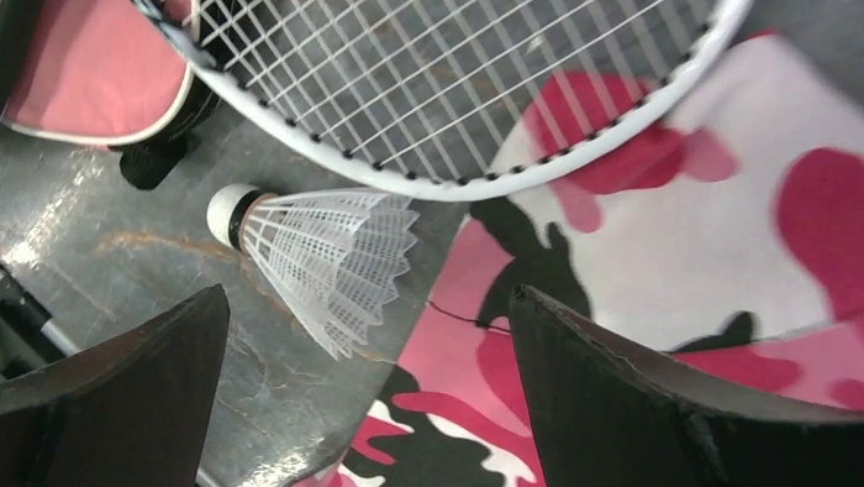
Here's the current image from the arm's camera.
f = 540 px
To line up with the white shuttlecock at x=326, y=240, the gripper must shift left.
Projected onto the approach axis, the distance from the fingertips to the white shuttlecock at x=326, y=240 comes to 2.8 cm.
